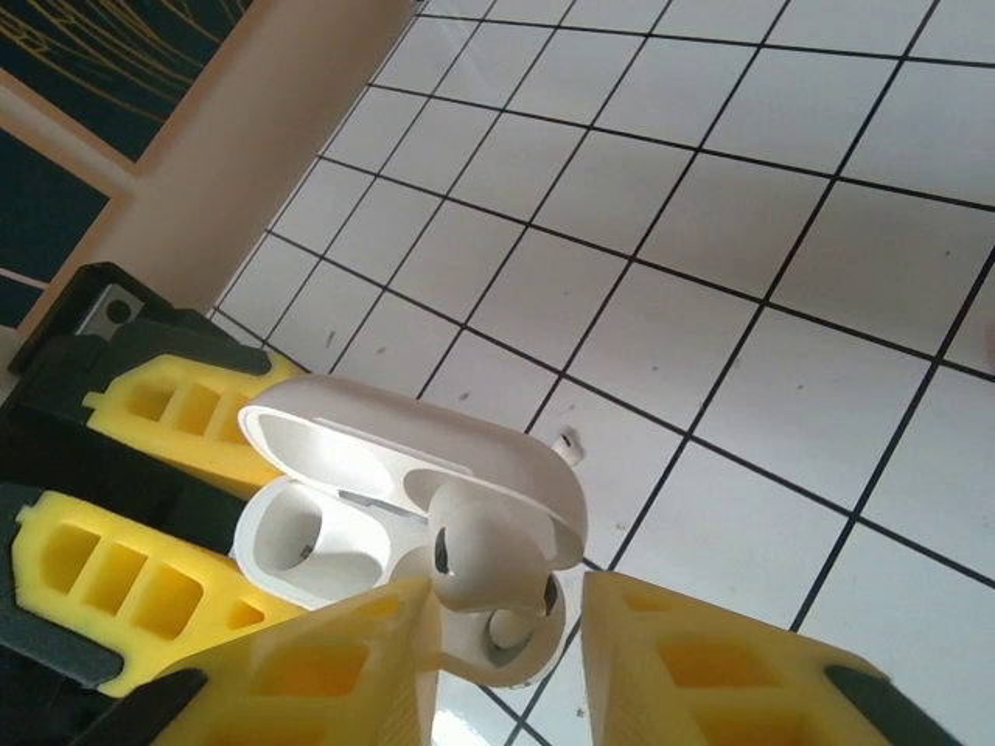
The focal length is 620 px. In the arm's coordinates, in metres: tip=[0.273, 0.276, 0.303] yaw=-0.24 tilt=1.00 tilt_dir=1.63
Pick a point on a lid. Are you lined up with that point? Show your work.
Lid: at (336, 434)
Going straight down, the gripper lands at: (510, 606)
Error right in the picture: about -0.018 m
Error up in the picture: about 0.023 m
Picture right, in the arm's axes = (cos(yaw), sin(yaw)) = (cos(-0.24), sin(-0.24)) = (0.971, -0.238)
Picture up, in the arm's axes = (-sin(yaw), cos(yaw)) = (0.238, 0.971)
Move = error right * picture right + error up * picture up = -0.018 * (0.971, -0.238) + 0.023 * (0.238, 0.971) = (-0.012, 0.027) m
Goal = tip + move = (0.273, 0.276) + (-0.012, 0.027) = (0.261, 0.303) m
Distance to move = sqrt((-0.012)^2 + 0.027^2) = 0.030 m
Lined up (within 0.02 m)? 0.030 >= 0.02, so no
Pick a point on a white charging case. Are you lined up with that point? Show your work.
White charging case: at (336, 529)
Going straight down, the gripper lands at: (510, 606)
Error right in the picture: about -0.030 m
Error up in the picture: about 0.014 m
Picture right, in the arm's axes = (cos(yaw), sin(yaw)) = (cos(-0.24), sin(-0.24)) = (0.971, -0.238)
Picture up, in the arm's axes = (-sin(yaw), cos(yaw)) = (0.238, 0.971)
Move = error right * picture right + error up * picture up = -0.030 * (0.971, -0.238) + 0.014 * (0.238, 0.971) = (-0.026, 0.021) m
Goal = tip + move = (0.273, 0.276) + (-0.026, 0.021) = (0.247, 0.297) m
Distance to move = sqrt((-0.026)^2 + 0.021^2) = 0.033 m
Lined up (within 0.02 m)? 0.033 >= 0.02, so no
